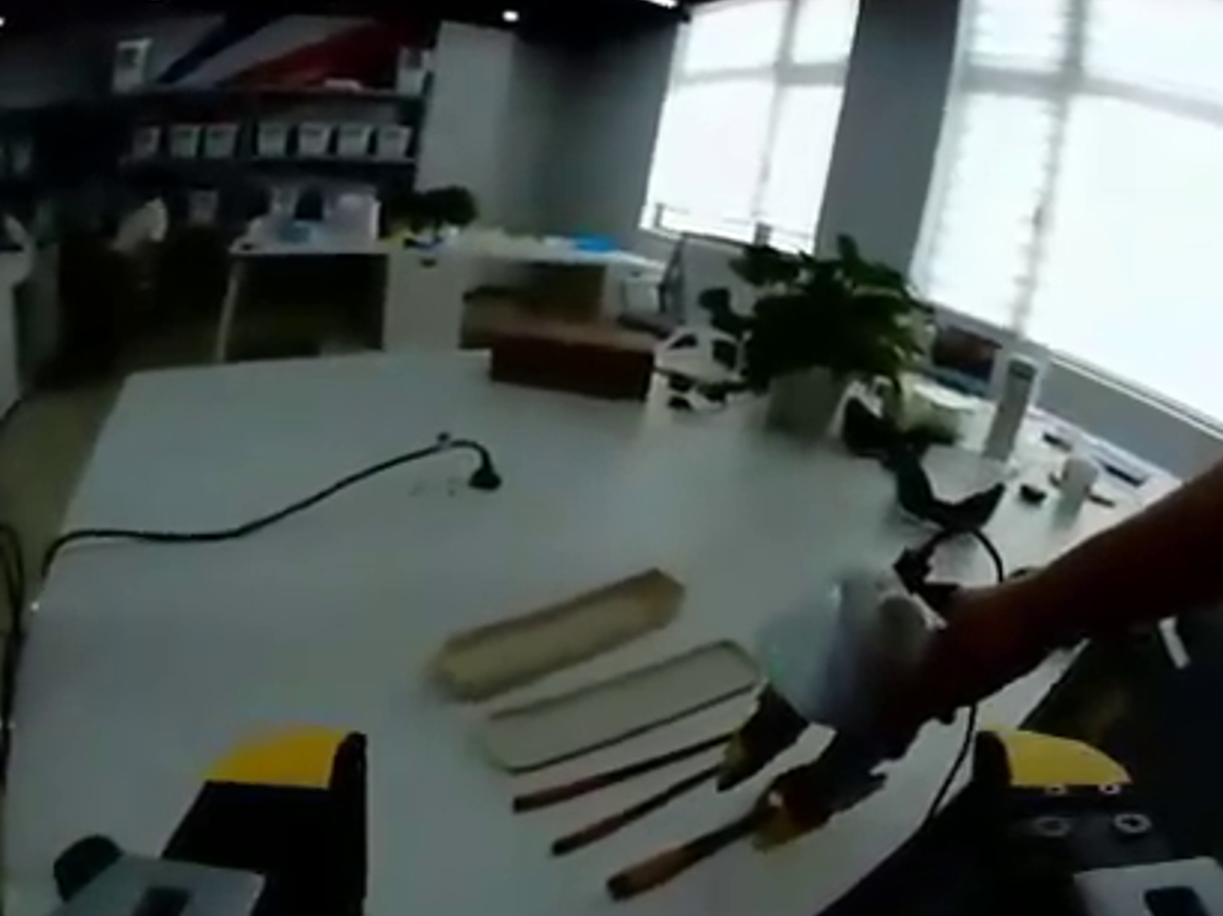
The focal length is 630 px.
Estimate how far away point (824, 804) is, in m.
0.306
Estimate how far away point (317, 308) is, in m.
4.139
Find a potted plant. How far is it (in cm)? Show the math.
Position in the image: (824, 323)
Endpoints: (751, 245), (860, 380)
Size in pixels = √((860 − 751)² + (380 − 245)²) = 174 px
Physical size ≈ 32.0 cm
Depth = focal length × physical size / size in pixels = 630 × 32.0 / 174 = 115.9 cm
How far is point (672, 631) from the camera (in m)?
0.551
